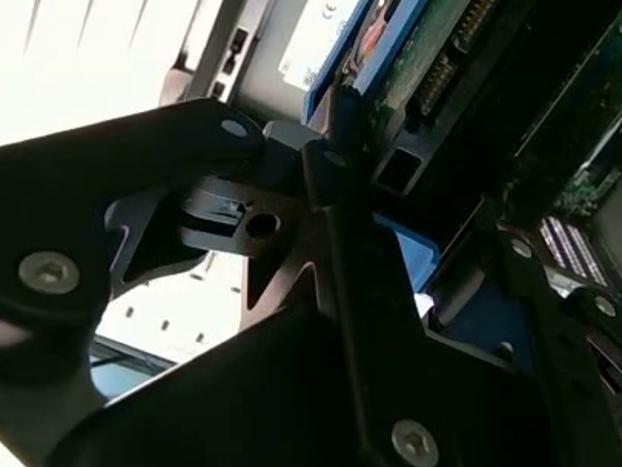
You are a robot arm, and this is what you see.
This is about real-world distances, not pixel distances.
- dist the spot at 573,412 to the spot at 71,347: 6.5 centimetres
- dist the spot at 327,406 to the spot at 542,25: 7.9 centimetres
- dist the spot at 469,249 to the spot at 573,191: 44.8 centimetres
- the spot at 71,347 depth from viewpoint: 7.1 centimetres
- the spot at 469,249 camera range: 12.7 centimetres
- the spot at 573,191 vs the spot at 542,25 farther: the spot at 573,191
